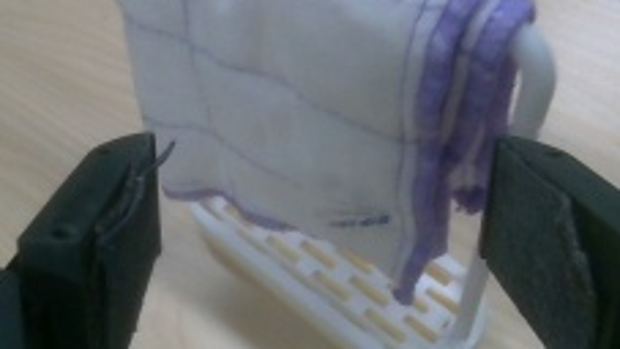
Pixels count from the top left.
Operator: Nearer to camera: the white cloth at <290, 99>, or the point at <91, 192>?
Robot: the point at <91, 192>
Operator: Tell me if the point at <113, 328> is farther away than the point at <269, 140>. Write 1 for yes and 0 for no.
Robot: 0
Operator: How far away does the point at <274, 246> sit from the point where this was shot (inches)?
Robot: 12.1 in
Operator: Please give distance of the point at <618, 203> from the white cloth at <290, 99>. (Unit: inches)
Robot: 4.6 in
